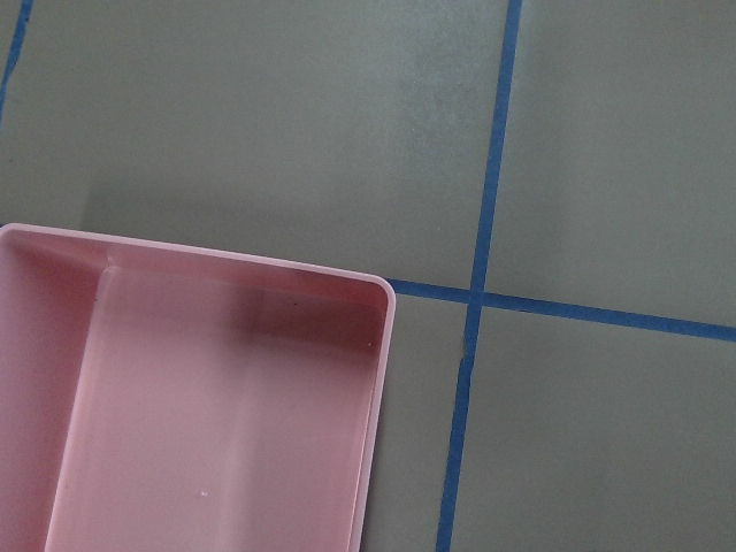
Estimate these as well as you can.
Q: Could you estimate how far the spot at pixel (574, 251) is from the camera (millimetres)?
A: 396
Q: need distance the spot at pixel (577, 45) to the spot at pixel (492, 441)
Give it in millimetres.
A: 310
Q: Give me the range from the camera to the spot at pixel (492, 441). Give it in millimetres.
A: 383
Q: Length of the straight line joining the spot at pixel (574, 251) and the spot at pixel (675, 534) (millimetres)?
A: 209
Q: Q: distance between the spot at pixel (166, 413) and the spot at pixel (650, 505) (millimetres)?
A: 354
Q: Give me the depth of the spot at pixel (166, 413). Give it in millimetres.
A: 398
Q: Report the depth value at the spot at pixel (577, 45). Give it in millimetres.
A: 415
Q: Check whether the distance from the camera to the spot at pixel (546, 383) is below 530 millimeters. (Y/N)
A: Y.
